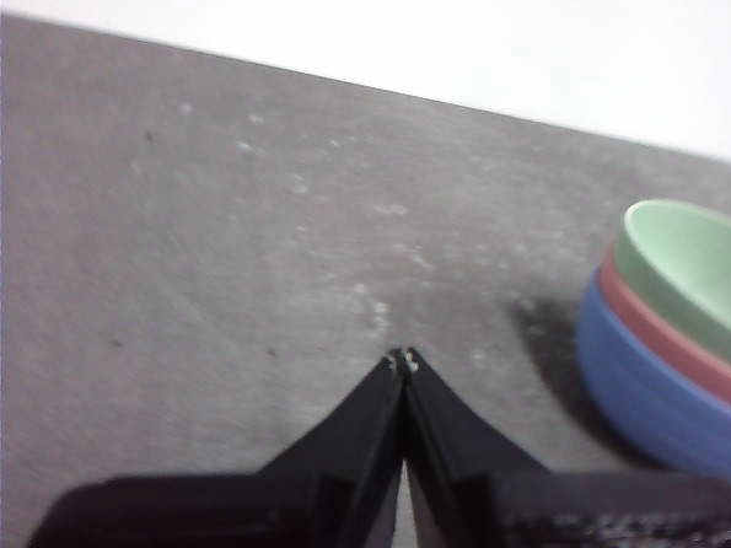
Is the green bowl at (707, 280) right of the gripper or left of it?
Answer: Right for the green bowl at (707, 280).
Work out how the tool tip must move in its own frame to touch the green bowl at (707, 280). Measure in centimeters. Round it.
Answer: Move 20 cm right, 7 cm down and 22 cm forward.
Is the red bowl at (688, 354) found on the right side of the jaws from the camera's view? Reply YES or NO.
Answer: YES
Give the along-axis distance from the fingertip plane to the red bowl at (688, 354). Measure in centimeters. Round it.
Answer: 11 cm or so.
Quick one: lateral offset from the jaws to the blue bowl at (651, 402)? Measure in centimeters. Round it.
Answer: Maybe 12 cm right.
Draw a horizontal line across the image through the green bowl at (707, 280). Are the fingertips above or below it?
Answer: In the image, the fingertips are below the green bowl at (707, 280).
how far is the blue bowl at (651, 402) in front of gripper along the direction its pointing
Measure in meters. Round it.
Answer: Around 0.11 m to go.
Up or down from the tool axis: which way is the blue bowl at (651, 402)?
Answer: In the end effector's frame, the vertical direction toward the blue bowl at (651, 402) is down.
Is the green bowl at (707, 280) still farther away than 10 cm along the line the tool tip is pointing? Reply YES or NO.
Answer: YES
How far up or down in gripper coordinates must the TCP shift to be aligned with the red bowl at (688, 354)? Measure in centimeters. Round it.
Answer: The up/down move of the end effector in its own frame that lines it up with the red bowl at (688, 354) is 6 cm down.
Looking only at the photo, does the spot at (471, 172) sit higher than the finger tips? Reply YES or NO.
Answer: YES.
